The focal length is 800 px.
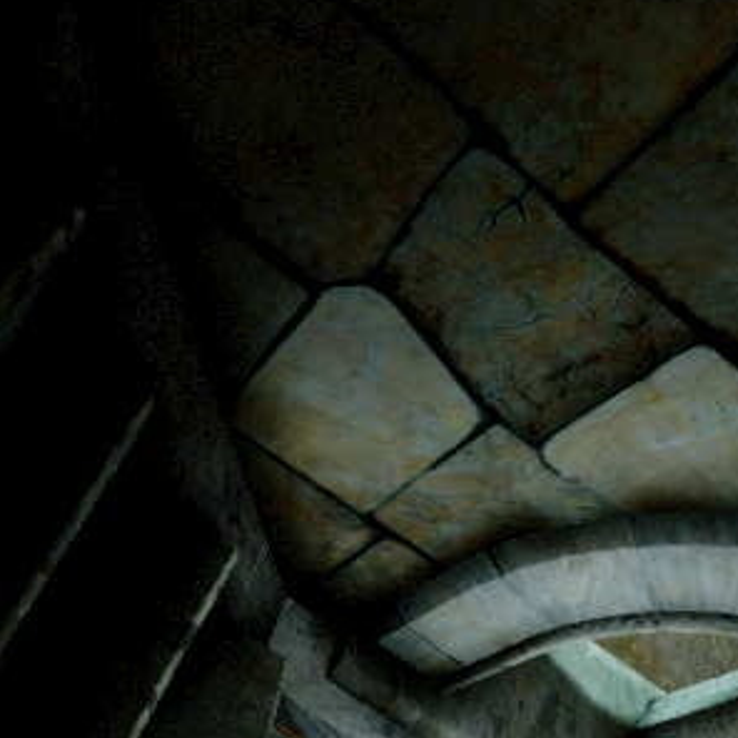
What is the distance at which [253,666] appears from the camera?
6.17 feet

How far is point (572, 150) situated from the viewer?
1400 mm

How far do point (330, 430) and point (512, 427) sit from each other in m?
0.41

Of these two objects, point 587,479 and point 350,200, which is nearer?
point 350,200

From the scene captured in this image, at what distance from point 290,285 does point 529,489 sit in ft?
2.31

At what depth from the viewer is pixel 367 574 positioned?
2.15 m

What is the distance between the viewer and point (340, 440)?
1.88m

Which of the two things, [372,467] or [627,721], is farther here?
[627,721]

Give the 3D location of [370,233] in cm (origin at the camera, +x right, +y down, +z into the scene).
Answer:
(-1, -24, 156)

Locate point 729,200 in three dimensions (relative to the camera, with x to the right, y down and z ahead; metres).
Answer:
(0.55, -0.25, 1.40)

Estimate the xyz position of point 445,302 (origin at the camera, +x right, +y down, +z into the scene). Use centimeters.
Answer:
(13, -12, 161)

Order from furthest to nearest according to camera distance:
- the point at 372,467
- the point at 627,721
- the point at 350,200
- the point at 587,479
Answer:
1. the point at 627,721
2. the point at 372,467
3. the point at 587,479
4. the point at 350,200

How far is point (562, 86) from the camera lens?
4.42 feet

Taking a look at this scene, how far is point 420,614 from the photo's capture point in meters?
2.13

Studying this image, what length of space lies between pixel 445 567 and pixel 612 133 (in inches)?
44.2

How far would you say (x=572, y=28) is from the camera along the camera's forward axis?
1300 mm

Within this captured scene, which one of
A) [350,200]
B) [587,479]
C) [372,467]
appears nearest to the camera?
[350,200]

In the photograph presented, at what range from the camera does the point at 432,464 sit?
186 cm

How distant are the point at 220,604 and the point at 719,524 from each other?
1.09 metres

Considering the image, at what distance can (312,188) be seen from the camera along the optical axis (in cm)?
153

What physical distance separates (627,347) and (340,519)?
826 mm

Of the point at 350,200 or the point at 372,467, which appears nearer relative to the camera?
the point at 350,200

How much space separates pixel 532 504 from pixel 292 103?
3.32 ft
